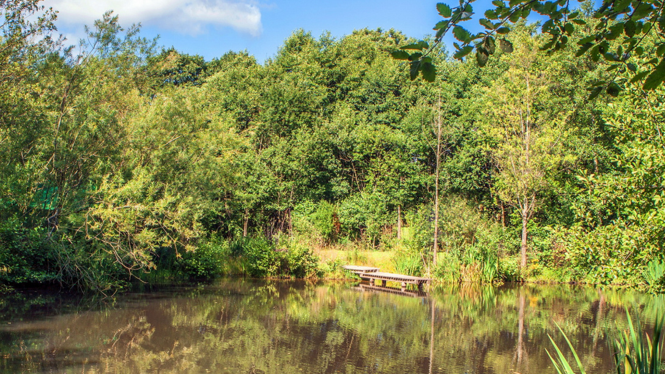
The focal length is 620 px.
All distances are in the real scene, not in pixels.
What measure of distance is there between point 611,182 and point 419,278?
433 inches

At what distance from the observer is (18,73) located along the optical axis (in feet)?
49.3

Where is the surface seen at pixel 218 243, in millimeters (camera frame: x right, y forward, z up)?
(-4024, 21679, -2020)

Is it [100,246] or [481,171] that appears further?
[481,171]

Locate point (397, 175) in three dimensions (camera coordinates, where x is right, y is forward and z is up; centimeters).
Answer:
(280, 2693, 48)

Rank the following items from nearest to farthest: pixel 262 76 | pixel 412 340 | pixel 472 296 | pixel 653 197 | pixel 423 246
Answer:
pixel 653 197 < pixel 412 340 < pixel 472 296 < pixel 423 246 < pixel 262 76

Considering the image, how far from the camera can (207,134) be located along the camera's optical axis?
20144mm

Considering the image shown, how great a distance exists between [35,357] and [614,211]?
1238cm

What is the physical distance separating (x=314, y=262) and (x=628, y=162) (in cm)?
1326

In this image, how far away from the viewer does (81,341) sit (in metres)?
9.85

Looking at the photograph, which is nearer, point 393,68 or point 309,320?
point 309,320

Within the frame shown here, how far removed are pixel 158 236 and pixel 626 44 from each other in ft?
45.5

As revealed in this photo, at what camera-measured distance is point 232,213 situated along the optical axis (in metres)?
25.3

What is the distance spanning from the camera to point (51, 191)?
15114mm

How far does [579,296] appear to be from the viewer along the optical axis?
57.8 feet

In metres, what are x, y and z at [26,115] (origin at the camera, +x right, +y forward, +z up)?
(-7.44, 14.95, 1.73)

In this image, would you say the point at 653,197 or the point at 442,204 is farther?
the point at 442,204

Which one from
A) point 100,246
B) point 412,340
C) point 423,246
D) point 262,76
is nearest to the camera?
point 412,340

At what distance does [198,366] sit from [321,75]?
25037 millimetres

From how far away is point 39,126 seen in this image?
587 inches

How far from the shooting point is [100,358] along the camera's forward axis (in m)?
8.77

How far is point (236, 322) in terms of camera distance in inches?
486

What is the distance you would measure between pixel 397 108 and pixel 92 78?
16747 mm
